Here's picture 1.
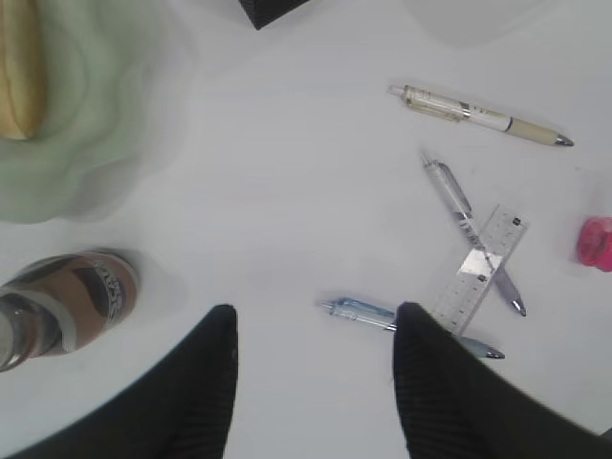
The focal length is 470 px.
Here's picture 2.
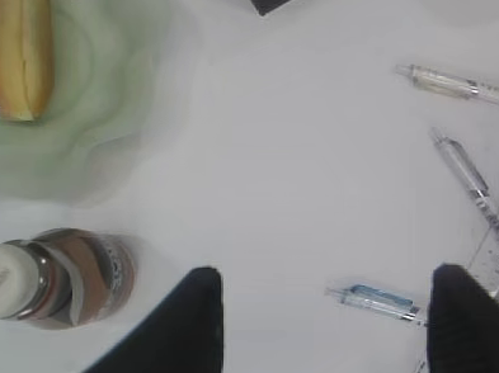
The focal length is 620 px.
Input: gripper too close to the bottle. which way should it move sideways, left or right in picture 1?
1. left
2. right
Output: 2
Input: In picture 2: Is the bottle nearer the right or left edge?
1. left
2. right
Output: 1
